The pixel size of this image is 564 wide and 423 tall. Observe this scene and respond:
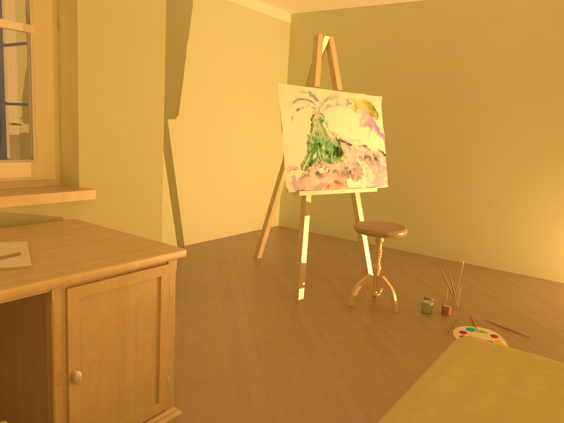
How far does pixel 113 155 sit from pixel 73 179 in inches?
8.0

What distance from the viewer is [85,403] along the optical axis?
1465mm

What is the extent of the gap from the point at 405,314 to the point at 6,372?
2.34m

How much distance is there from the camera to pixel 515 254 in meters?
4.33

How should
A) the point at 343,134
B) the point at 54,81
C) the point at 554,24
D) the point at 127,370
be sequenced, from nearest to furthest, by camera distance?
the point at 127,370 → the point at 54,81 → the point at 343,134 → the point at 554,24

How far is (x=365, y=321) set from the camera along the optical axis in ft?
9.93

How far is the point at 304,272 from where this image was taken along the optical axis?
11.1 ft

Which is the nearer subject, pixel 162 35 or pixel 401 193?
pixel 162 35

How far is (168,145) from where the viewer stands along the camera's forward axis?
427 centimetres

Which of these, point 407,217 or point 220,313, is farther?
point 407,217

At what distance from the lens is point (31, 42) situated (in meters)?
1.98

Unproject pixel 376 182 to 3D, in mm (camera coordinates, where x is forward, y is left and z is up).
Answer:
(3780, -731, 228)

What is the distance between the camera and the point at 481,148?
4.40 metres

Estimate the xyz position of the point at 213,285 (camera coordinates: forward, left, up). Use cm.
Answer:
(353, 49, -53)

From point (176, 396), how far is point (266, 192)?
3.60 metres

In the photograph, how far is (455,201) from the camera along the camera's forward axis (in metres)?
4.59

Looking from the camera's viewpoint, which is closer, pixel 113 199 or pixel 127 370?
pixel 127 370

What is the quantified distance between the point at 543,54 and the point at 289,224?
10.0ft

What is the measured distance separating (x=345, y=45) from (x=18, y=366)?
14.6 feet

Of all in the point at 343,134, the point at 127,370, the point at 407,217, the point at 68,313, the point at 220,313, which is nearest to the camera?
the point at 68,313

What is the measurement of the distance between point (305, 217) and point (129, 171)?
1419 millimetres

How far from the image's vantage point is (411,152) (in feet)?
15.7

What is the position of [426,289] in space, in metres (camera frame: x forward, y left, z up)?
(3.73, -1.11, -0.60)
